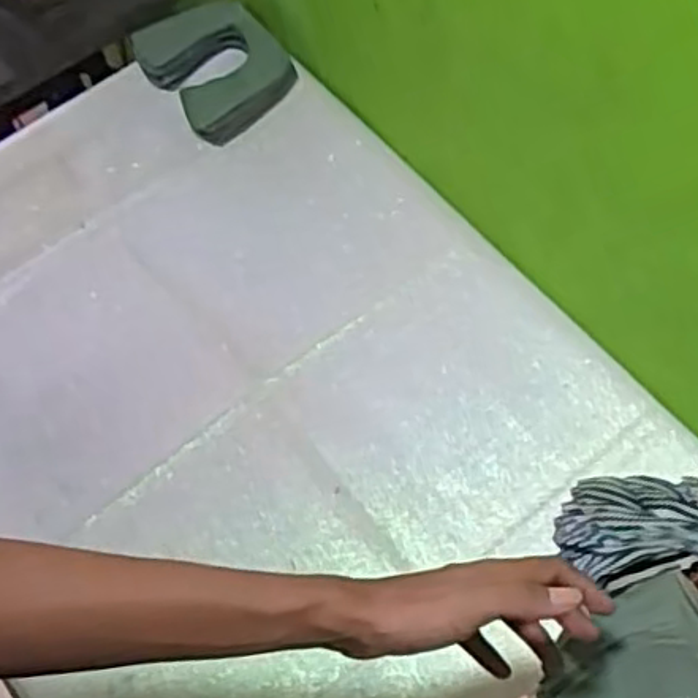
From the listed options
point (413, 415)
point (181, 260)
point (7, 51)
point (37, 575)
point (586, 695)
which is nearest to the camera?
point (37, 575)

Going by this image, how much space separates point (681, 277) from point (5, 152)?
0.704m

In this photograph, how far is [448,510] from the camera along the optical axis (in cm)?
81.5

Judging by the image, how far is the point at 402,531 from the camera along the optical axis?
0.809 m

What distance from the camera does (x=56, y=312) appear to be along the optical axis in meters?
0.924

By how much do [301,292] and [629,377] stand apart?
12.97 inches

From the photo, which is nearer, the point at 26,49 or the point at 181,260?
the point at 181,260

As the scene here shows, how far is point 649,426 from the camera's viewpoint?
840 mm

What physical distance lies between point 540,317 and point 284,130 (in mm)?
355

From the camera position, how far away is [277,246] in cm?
96.4

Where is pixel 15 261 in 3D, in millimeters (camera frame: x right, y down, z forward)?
(-345, -89, 986)

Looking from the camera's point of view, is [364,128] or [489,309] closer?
[489,309]

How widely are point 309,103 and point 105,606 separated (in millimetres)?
702

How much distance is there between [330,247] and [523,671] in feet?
1.508

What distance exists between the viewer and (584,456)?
0.832 metres

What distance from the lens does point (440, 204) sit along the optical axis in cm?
96.6

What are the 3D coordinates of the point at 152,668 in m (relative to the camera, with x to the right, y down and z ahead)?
(-0.164, 0.266, 0.762)

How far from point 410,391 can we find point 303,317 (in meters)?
0.133

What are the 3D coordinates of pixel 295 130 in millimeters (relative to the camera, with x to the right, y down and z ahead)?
(-58, -236, 1032)

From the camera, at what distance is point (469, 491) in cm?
82.1

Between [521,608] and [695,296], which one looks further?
[695,296]

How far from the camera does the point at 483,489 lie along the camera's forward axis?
0.822 metres

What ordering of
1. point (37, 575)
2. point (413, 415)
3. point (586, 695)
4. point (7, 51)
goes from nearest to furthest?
1. point (37, 575)
2. point (586, 695)
3. point (413, 415)
4. point (7, 51)
